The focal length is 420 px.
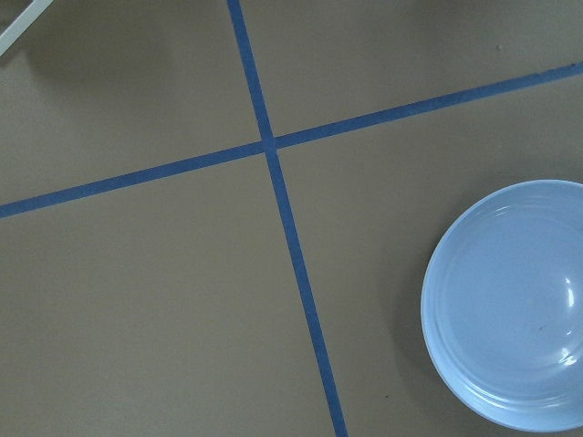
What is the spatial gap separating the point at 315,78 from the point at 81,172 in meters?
0.208

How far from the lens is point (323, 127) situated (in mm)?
353

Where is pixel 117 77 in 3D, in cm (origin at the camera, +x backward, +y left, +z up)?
(-34.9, 14.3, 11.6)

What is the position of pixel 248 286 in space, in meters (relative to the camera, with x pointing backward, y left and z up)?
(-0.355, 0.036, -0.057)

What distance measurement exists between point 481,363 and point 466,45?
267 millimetres

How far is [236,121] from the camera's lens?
35.2 cm

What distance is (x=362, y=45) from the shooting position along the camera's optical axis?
35.3 cm

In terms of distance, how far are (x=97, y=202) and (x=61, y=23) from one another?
0.492ft

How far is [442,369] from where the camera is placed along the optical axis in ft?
1.123

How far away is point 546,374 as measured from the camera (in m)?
0.359

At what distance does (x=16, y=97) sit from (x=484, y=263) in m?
0.411

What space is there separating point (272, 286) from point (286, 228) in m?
0.050

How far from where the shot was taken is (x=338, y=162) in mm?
355

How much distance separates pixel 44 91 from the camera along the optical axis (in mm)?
348

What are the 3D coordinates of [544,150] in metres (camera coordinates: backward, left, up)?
(-0.360, -0.215, 0.058)

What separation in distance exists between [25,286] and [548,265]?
1.446ft

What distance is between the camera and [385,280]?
360 mm

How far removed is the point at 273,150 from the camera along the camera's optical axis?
13.89 inches
